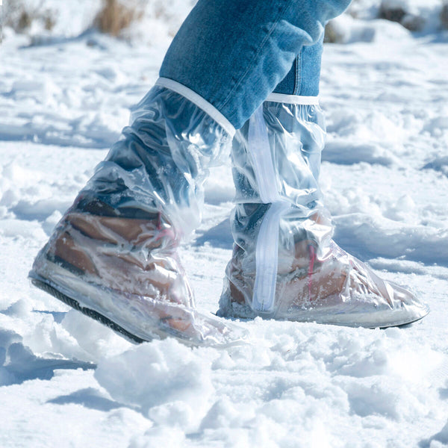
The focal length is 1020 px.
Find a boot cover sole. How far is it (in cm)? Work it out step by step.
Position in the image: (136, 311)
Edges: (30, 278), (245, 343)
Apparent size = √((245 − 30)² + (343 − 278)²) = 225 px
Real size ≈ 30.9 cm
Distance from the camera = focal length × real size / apparent size = 1020 × 30.9 / 225 = 140.1 cm
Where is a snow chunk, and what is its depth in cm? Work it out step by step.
Position in the image: (160, 381)
Edges: (98, 366), (211, 394)
Apparent size = √((211 − 98)² + (394 − 366)²) = 116 px
Real size ≈ 14.4 cm
Distance from the camera = focal length × real size / apparent size = 1020 × 14.4 / 116 = 126.6 cm
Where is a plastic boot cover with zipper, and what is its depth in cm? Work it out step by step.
Position in the image: (142, 224)
Edges: (115, 329), (178, 85)
Apparent size = √((178 − 115)² + (329 − 85)²) = 252 px
Real size ≈ 34.8 cm
Distance from the camera = focal length × real size / apparent size = 1020 × 34.8 / 252 = 140.9 cm
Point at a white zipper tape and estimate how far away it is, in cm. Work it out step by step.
Position in the image: (269, 219)
Edges: (261, 105), (269, 311)
Apparent size = √((269 − 261)² + (311 − 105)²) = 206 px
Real size ≈ 32.8 cm
Distance from the camera = focal length × real size / apparent size = 1020 × 32.8 / 206 = 162.4 cm
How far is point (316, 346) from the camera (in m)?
1.442
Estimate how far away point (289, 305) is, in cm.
165.0
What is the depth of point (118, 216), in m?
1.403
